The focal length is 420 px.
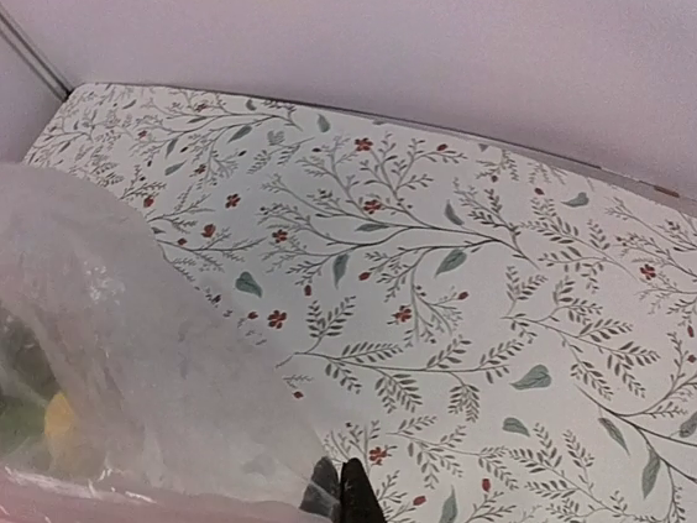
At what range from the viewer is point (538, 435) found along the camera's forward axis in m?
0.275

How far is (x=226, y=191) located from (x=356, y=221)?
0.149 metres

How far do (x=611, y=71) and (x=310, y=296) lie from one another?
318 mm

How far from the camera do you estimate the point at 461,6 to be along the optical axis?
0.285 m

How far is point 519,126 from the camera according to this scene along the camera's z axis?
0.376 metres

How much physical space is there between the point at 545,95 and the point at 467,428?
286mm

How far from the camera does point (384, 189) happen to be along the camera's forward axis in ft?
1.277

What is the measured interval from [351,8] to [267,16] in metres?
0.098

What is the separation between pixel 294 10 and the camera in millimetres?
353

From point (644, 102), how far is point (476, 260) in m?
0.204

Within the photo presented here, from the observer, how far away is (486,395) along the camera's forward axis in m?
0.297

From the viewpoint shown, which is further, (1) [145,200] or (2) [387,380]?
(1) [145,200]

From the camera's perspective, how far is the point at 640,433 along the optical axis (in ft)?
0.835

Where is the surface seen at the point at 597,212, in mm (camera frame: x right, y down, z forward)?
(227, -44, 336)

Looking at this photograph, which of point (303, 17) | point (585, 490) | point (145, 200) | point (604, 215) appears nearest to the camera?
point (585, 490)

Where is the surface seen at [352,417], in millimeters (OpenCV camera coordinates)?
(4, 120, 311)

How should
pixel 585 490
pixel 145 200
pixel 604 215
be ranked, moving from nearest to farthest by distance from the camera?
pixel 585 490 → pixel 604 215 → pixel 145 200

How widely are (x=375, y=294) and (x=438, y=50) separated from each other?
0.729 feet

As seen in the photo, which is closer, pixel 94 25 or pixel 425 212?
pixel 425 212

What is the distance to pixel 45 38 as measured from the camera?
52.6 centimetres

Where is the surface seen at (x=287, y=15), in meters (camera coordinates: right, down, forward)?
(-0.058, -0.240, 0.360)

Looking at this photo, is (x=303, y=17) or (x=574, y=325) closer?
(x=574, y=325)

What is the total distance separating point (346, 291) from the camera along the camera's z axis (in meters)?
0.355
